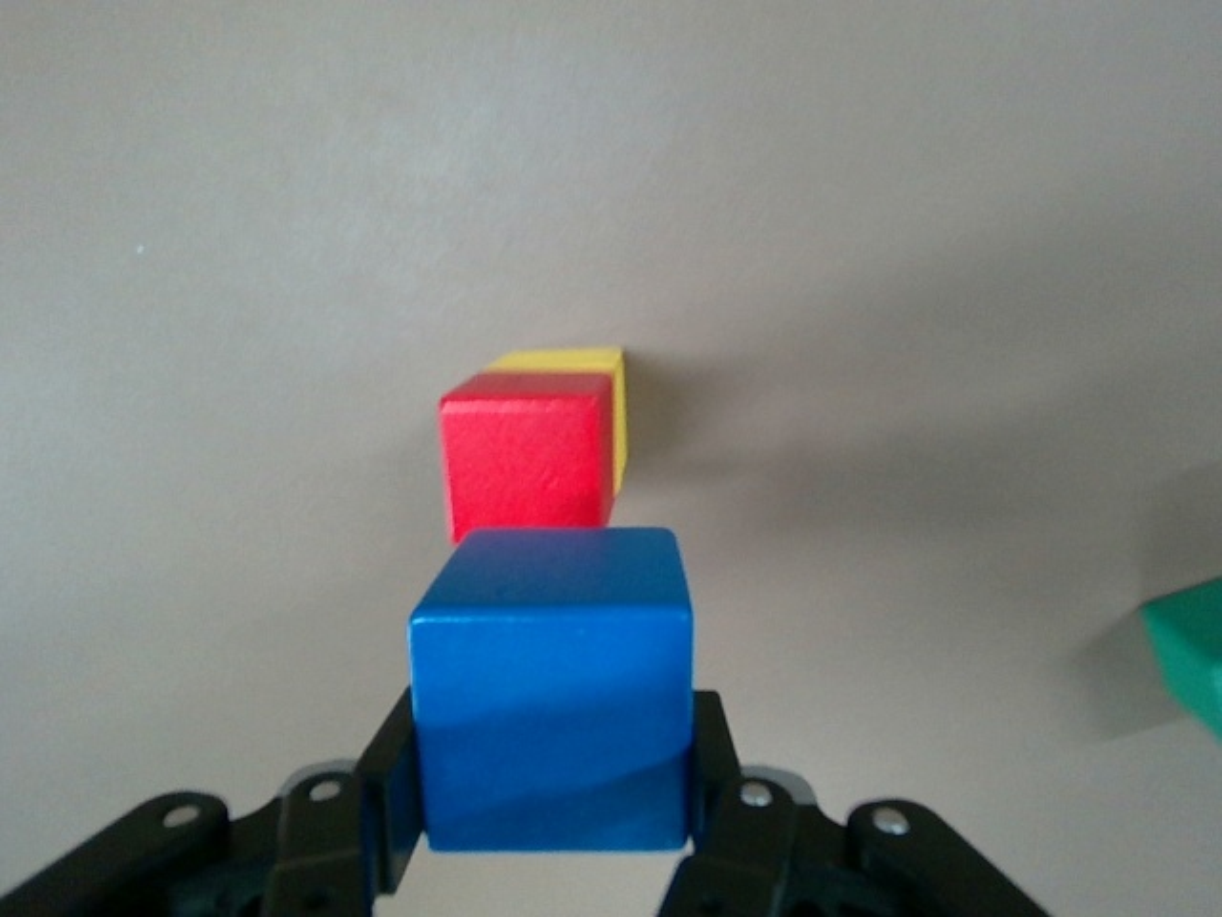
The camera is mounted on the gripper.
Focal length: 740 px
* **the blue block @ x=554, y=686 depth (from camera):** 13.2 cm
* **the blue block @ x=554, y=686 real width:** 4.9 cm
